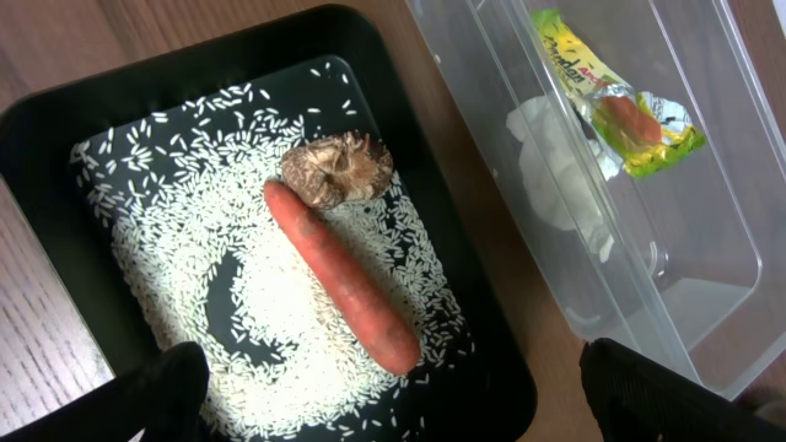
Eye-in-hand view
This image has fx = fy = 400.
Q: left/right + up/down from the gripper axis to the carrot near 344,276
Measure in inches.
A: left by 1 inch; down by 2 inches
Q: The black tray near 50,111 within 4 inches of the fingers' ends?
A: no
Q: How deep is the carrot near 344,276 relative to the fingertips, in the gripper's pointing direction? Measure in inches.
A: about 5 inches
